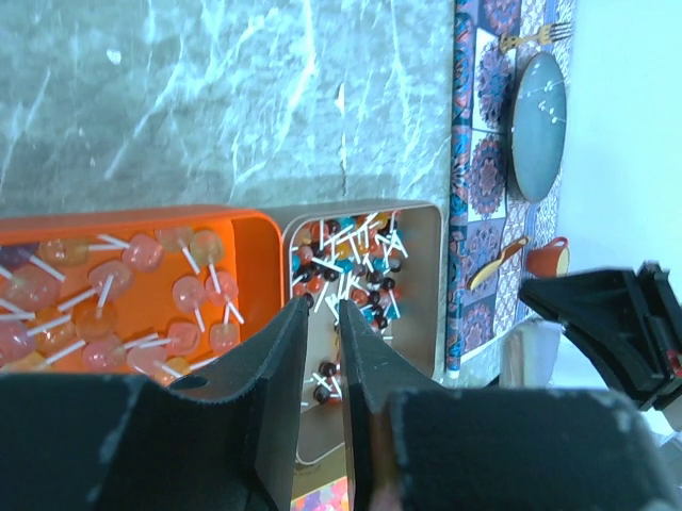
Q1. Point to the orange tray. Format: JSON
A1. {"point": [128, 287]}

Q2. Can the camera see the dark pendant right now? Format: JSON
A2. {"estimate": false}

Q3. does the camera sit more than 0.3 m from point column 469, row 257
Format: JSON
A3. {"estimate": true}

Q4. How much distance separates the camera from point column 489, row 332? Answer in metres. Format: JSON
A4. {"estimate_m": 0.641}

